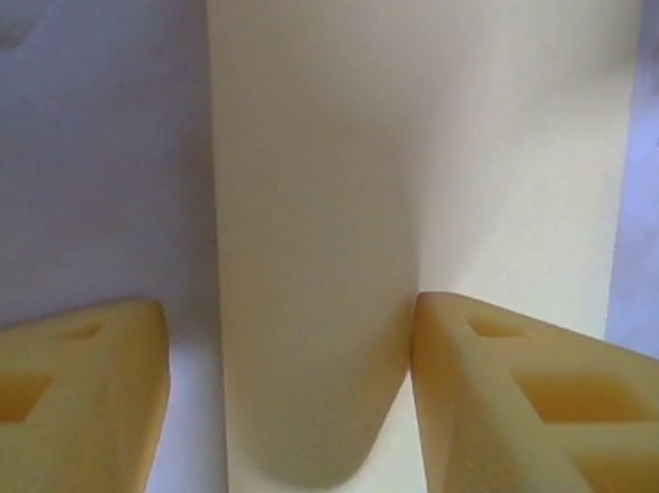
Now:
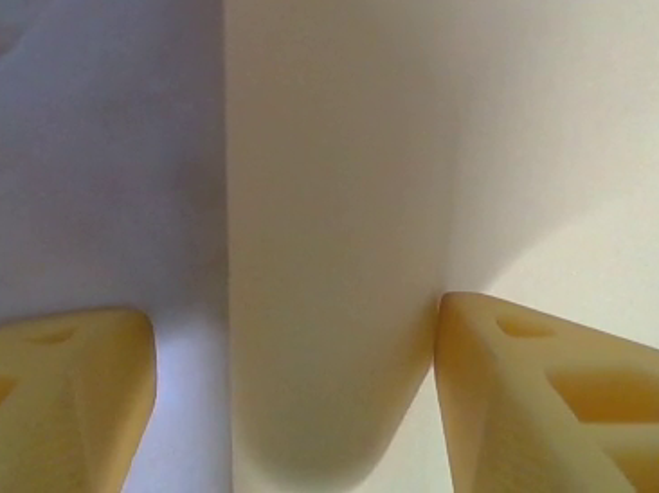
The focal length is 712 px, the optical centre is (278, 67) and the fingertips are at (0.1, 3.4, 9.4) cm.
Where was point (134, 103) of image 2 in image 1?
[135, 89]
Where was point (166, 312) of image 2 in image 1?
[173, 297]
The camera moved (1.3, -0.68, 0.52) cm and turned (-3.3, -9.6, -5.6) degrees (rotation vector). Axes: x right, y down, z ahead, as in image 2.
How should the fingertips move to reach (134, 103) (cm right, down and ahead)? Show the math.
Same point in image 1: (135, 89)
Lens distortion: small
Without the rotation = (135, 89) rotated by (3.3, 9.6, 5.6) degrees = (257, 40)
Shift in x = 257 − 134 = 123 px
Pixels from centre = 257 − 278 = -21 px
Depth = (focal length × move right − pixels from centre × move ahead) ÷ shift = (712 × 1.3 − (-21) × 0.52) ÷ 123 = (925.6 − (-10.92)) ÷ 123 = 936.52 ÷ 123 = 7.6 cm
Right of the camera = (x − centre x) × depth ÷ focal length = (134 − 278) × 7.6 ÷ 712 = -1.5 cm
Down from the camera = (y − centre y) × depth ÷ focal length = (103 − 67) × 7.6 ÷ 712 = 0.4 cm
Offset = (right, down, depth) − fingertips = (-1.5, 0.4, 7.6) − (0.1, 3.4, 9.4) = (-1.6, -3.0, -1.8) cm
Between the fingers? no
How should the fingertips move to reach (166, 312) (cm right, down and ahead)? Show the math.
Same point in image 1: (173, 297)
Lens distortion: small
Without the rotation = (173, 297) rotated by (3.3, 9.6, 5.6) degrees = (274, 245)
Shift in x = 274 − 166 = 108 px
Pixels from centre = 274 − 278 = -4 px
Depth = (focal length × move right − pixels from centre × move ahead) ÷ shift = (712 × 1.3 − (-4) × 0.52) ÷ 108 = (925.6 − (-2.08)) ÷ 108 = 927.68 ÷ 108 = 8.6 cm
Right of the camera = (x − centre x) × depth ÷ focal length = (166 − 278) × 8.6 ÷ 712 = -1.4 cm
Down from the camera = (y − centre y) × depth ÷ focal length = (312 − 67) × 8.6 ÷ 712 = 3.0 cm
Offset = (right, down, depth) − fingertips = (-1.4, 3.0, 8.6) − (0.1, 3.4, 9.4) = (-1.5, -0.4, -0.8) cm
Between the fingers? yes
